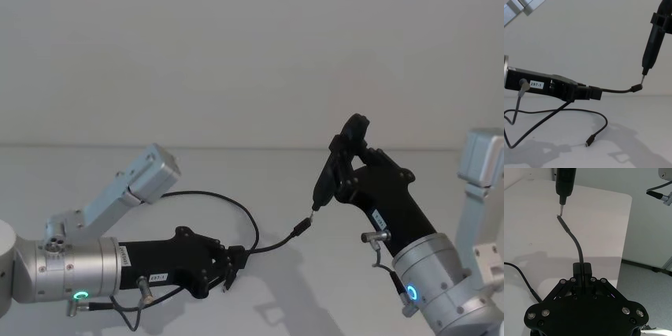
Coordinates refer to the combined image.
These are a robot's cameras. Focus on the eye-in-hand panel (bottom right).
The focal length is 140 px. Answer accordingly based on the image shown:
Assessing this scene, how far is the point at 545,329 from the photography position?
8.7cm

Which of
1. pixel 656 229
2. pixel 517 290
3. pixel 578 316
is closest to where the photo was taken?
pixel 578 316

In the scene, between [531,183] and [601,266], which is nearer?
[601,266]

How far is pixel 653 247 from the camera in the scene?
1.046m

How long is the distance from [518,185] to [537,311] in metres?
0.663

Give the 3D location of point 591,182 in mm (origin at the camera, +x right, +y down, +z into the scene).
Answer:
(21, -420, 834)

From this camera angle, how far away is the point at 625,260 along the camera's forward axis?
1299 mm

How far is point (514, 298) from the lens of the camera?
10.13 inches

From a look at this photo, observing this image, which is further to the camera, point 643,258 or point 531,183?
point 643,258

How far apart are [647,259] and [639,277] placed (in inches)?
6.83

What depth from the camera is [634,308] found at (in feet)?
0.347

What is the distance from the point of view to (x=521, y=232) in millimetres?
385

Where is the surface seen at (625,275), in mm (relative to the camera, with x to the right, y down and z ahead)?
(312, 200, 1188)

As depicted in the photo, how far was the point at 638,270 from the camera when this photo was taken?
1243 millimetres

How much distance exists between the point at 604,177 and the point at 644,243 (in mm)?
547

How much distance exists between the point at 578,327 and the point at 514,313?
206 millimetres

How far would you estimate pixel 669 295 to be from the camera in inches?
43.70

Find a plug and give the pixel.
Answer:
[562,223]
